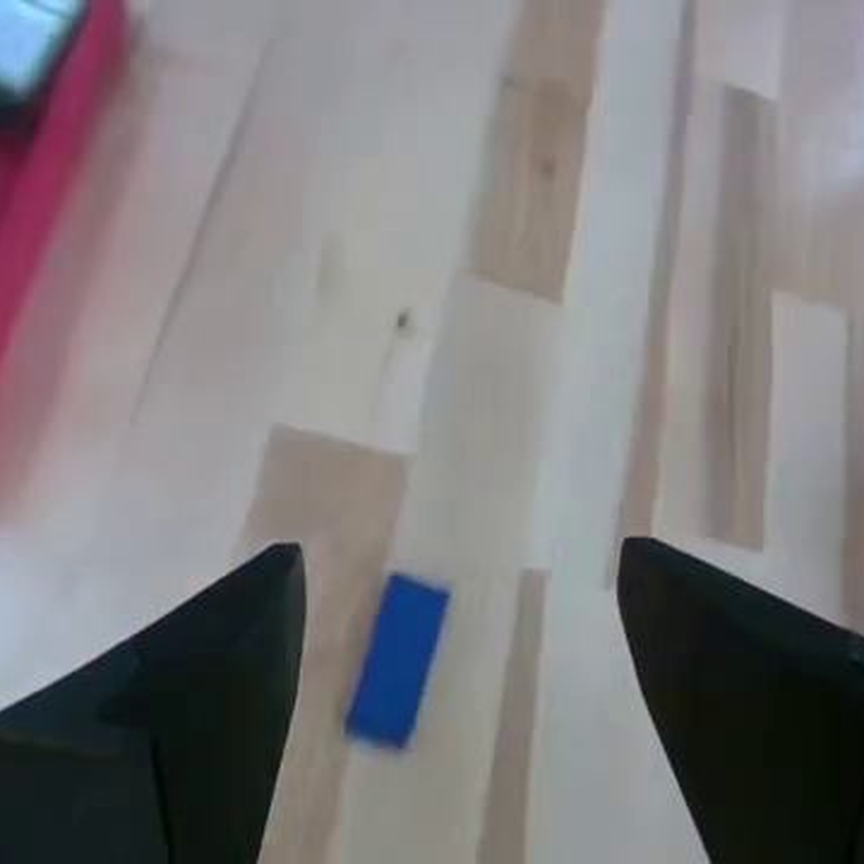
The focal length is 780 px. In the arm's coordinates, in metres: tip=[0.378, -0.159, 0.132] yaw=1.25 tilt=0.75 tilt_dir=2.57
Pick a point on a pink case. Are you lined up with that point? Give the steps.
Pink case: at (20, 154)
Spot straight below the gripper: (322, 662)
Error right in the picture ≈ -0.109 m
Error up in the picture ≈ 0.164 m
Picture right, in the arm's axes = (cos(yaw), sin(yaw)) = (cos(1.25), sin(1.25)) = (0.315, 0.949)
Picture up, in the arm's axes = (-sin(yaw), cos(yaw)) = (-0.949, 0.315)
Move = error right * picture right + error up * picture up = -0.109 * (0.315, 0.949) + 0.164 * (-0.949, 0.315) = (-0.190, -0.052) m
Target = tip + move = (0.378, -0.159) + (-0.190, -0.052) = (0.188, -0.211) m
Length of the move = sqrt((-0.190)^2 + (-0.052)^2) = 0.197 m
Lined up (within 0.02 m)? 0.197 >= 0.02, so no
